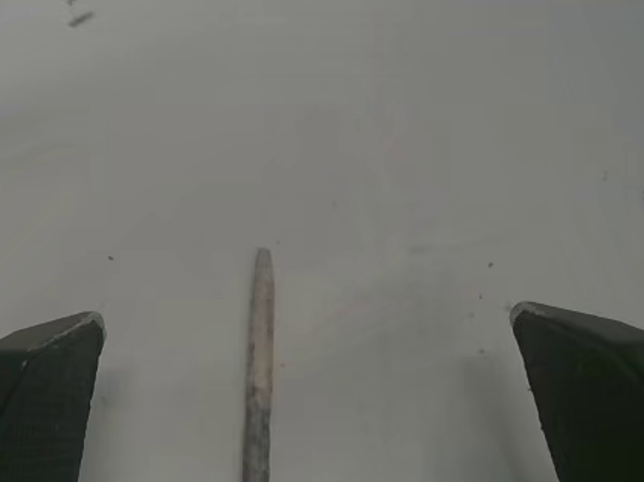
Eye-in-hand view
<question>how far away is the spot at pixel (77,382) from the camera in this shot
(Unit: mm) Just the number.</question>
<answer>88</answer>
<question>how far away is the spot at pixel (365,266) from the camera in this shot
(Unit: mm) Just the number.</question>
<answer>130</answer>
<question>how far away is the spot at pixel (348,321) from the camera in this shot
(Unit: mm) Just the number.</question>
<answer>123</answer>
<question>how far away is the spot at pixel (566,347) from the camera in this shot
(Unit: mm) Just the number.</question>
<answer>87</answer>
<question>how far away is the spot at pixel (345,408) from the camera in this shot
(Unit: mm) Just the number.</question>
<answer>114</answer>
<question>how far away is the spot at pixel (452,292) from the camera in this shot
(Unit: mm) Just the number.</question>
<answer>127</answer>
